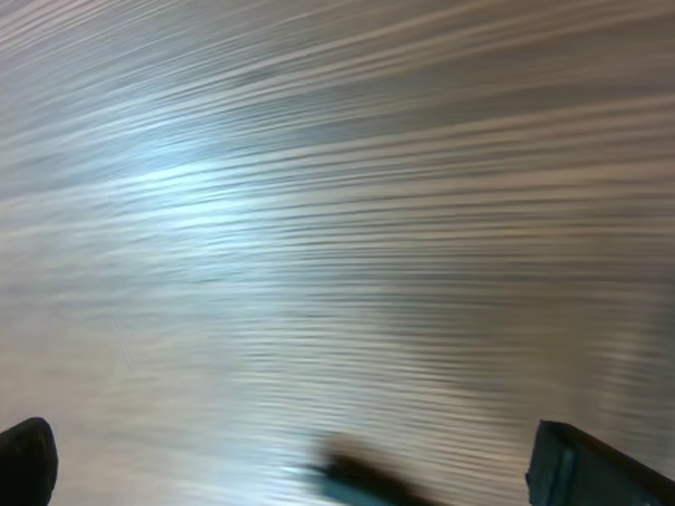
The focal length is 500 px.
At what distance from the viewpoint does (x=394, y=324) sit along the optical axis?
137 millimetres

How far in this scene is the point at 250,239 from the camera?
0.151 m

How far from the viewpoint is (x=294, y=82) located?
13.7 cm

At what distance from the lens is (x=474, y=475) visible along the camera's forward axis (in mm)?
135

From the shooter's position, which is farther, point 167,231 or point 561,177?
point 167,231

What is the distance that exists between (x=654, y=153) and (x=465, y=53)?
0.046 meters

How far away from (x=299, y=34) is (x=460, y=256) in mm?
72

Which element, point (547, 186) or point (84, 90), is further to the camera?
point (84, 90)

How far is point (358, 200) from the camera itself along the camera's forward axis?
5.34 inches

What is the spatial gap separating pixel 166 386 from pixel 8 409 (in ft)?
0.336

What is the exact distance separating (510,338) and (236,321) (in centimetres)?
8.1

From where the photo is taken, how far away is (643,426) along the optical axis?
0.117 meters

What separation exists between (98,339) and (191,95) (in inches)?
3.95

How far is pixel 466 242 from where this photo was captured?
0.126 m

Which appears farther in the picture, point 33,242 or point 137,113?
point 33,242

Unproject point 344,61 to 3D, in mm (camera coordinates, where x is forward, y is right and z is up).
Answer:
(131, 2, 50)

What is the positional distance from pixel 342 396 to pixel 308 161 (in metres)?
0.069

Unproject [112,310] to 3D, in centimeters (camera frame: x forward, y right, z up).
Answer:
(18.0, -8.4, -2.1)

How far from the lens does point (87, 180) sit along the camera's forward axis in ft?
0.572

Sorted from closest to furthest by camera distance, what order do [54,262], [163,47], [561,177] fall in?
[561,177] < [163,47] < [54,262]

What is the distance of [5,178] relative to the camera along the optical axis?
0.632 feet

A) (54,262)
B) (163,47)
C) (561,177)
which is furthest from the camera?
(54,262)

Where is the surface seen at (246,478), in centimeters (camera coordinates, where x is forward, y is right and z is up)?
(16.7, -3.1, -7.7)
